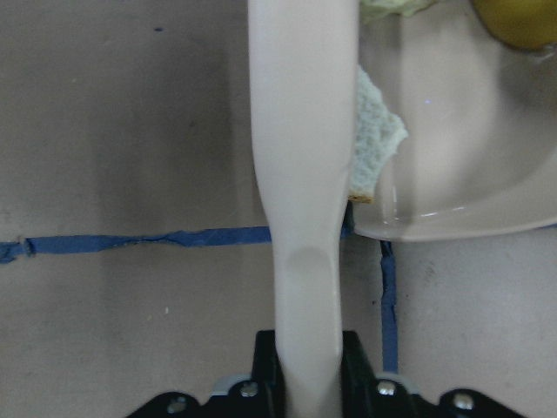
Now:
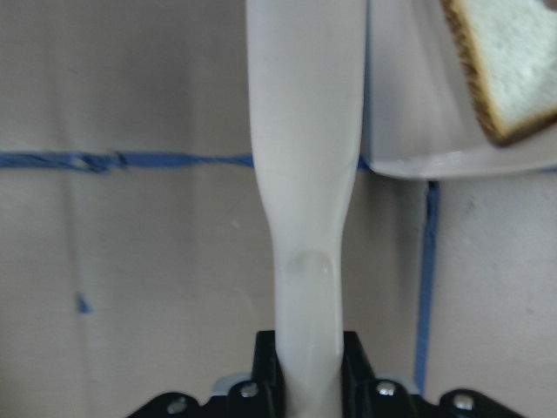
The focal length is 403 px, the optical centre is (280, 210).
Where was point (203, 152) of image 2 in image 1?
[127, 233]
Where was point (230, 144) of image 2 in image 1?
[158, 222]
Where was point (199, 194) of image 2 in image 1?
[125, 280]
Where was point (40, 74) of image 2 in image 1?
out of view
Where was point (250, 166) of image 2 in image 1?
[182, 245]
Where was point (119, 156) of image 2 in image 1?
[29, 244]
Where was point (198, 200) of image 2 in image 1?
[124, 287]
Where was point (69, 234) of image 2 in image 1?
out of view
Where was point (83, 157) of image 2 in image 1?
out of view
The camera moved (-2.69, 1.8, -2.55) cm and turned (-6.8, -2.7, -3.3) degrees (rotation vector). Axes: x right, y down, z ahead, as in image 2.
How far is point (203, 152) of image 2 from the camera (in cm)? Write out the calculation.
In image 1: (127, 233)
Lens distortion: small
With the camera's turn undone = (127, 233) rotated by (6.8, 2.7, 3.3) degrees = (148, 177)
Parallax in x = 148 - 203 = -55 px
Pixels from centre = 148 - 280 = -132 px
Depth = (focal length * move right - pixels from centre * move ahead) / parallax = (403 * (-2.69) - (-132) * (-2.55)) / (-55) = (-1084.07 - 336.6) / (-55) = -1420.67 / (-55) = 25.8 cm
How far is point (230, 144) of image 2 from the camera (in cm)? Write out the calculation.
In image 1: (158, 222)
Lens distortion: small
With the camera's turn undone = (158, 222) rotated by (6.8, 2.7, 3.3) degrees = (179, 168)
Parallax in x = 179 - 230 = -51 px
Pixels from centre = 179 - 280 = -101 px
Depth = (focal length * move right - pixels from centre * move ahead) / parallax = (403 * (-2.69) - (-101) * (-2.55)) / (-51) = (-1084.07 - 257.55) / (-51) = -1341.62 / (-51) = 26.3 cm
